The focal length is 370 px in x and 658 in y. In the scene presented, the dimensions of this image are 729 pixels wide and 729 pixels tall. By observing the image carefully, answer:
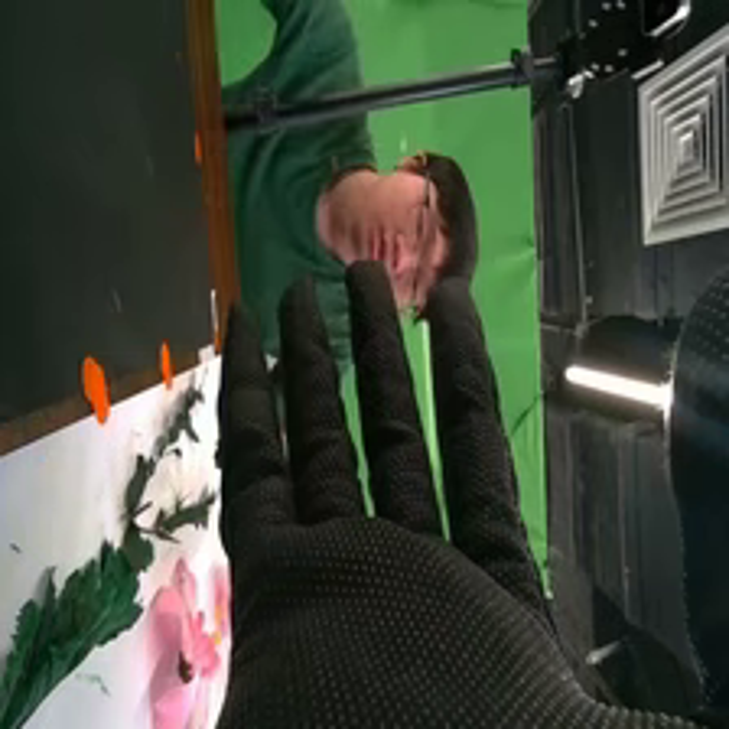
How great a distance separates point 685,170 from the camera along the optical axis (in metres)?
1.206

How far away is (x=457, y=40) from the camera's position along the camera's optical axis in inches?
45.10

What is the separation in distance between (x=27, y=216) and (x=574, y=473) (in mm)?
1983

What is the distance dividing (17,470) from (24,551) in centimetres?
1.7

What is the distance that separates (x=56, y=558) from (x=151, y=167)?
6.50 inches

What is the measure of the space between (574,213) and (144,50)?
5.847ft

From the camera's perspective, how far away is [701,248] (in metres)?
1.211

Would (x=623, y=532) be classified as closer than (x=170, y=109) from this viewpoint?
No

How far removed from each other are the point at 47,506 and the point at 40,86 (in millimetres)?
101

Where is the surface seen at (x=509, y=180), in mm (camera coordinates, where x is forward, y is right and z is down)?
(1203, 462, -336)

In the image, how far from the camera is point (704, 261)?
1204mm

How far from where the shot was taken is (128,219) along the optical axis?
222 mm

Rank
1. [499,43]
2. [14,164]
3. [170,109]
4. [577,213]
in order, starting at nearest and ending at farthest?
[14,164] < [170,109] < [499,43] < [577,213]

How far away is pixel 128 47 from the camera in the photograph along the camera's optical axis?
9.33 inches

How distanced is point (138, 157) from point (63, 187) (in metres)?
0.078

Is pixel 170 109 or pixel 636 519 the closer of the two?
pixel 170 109

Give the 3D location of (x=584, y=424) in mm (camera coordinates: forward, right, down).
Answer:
(1683, 993, 162)

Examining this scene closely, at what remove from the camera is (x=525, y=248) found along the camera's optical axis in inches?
47.32

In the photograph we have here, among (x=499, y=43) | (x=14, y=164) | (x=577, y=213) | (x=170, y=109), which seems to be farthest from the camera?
(x=577, y=213)

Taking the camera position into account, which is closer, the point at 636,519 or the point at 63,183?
the point at 63,183

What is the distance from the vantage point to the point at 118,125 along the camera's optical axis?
218 millimetres

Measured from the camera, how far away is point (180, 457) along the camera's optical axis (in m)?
0.269

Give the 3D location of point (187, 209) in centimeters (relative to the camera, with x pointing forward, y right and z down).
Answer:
(32.2, -16.0, -7.5)
